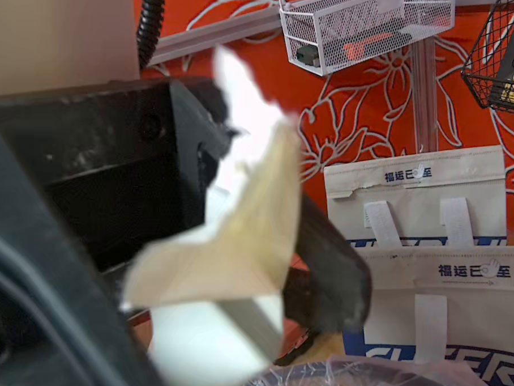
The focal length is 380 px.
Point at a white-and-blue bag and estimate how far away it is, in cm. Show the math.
Position in the image: (428, 199)
Edges: (327, 202), (504, 195)
Apparent span = sqrt((504 - 327)**2 + (202 - 195)**2) = 177 px
Actual span ~ 19.2 cm
Distance = focal length * actual span / apparent span = 380 * 19.2 / 177 = 41.2 cm
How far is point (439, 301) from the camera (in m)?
0.32
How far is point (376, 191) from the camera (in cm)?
44.3
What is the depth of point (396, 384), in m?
0.21
